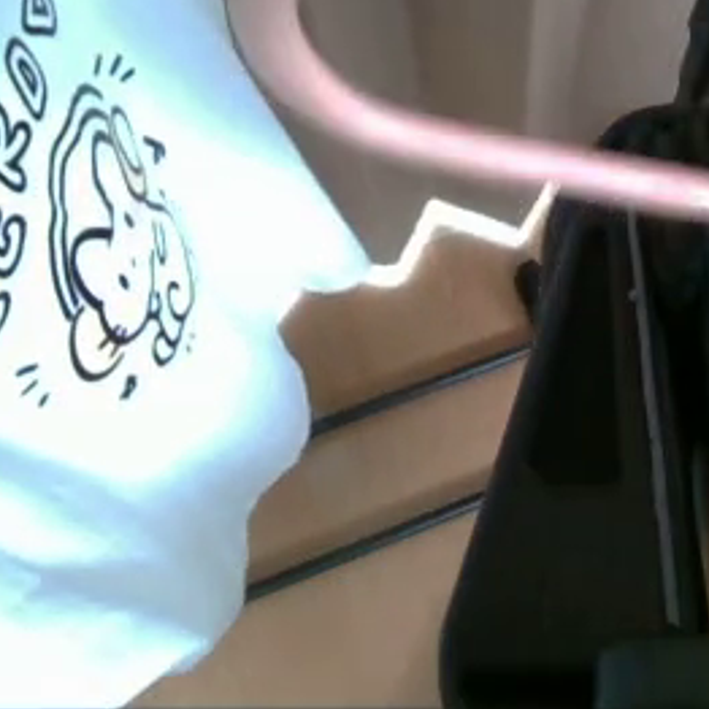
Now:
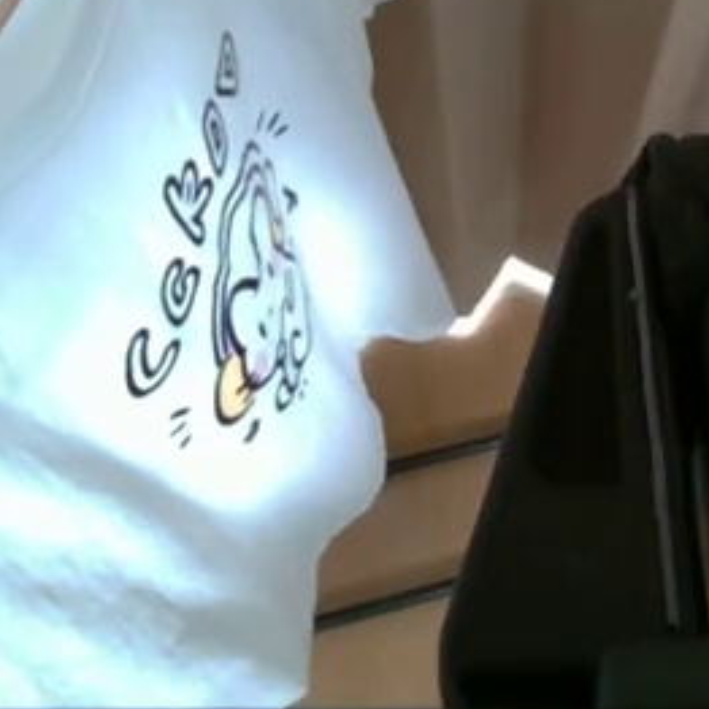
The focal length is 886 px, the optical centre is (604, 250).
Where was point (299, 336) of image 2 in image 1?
[177, 289]
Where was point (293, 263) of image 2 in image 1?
[164, 215]
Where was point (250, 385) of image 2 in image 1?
[115, 339]
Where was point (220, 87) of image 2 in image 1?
[29, 25]
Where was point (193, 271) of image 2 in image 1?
[17, 220]
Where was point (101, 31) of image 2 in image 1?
out of view
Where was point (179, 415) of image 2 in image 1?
[27, 371]
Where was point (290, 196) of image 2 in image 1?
[155, 145]
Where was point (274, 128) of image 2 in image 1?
[118, 72]
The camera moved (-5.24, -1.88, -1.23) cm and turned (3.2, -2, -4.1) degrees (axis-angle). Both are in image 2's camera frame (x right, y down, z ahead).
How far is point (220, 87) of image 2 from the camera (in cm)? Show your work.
Match in image 1: (29, 25)
Lens distortion: too large to triangulate
Estimated depth ≈ 40.5 cm
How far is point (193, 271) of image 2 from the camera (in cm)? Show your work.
Match in image 1: (17, 220)
Lens distortion: too large to triangulate
Estimated depth ≈ 38.9 cm
